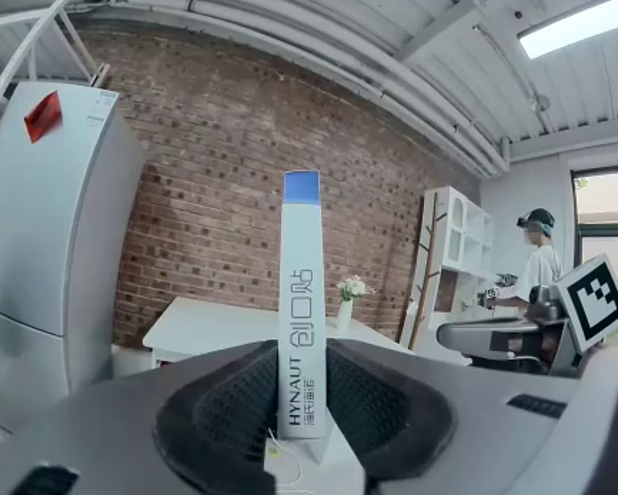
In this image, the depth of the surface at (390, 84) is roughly 56.1in.
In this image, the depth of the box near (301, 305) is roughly 4.3in.
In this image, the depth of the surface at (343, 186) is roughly 61.6in.
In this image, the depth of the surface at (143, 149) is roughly 35.2in.
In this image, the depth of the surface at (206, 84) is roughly 44.8in.
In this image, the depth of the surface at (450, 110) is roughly 59.0in.
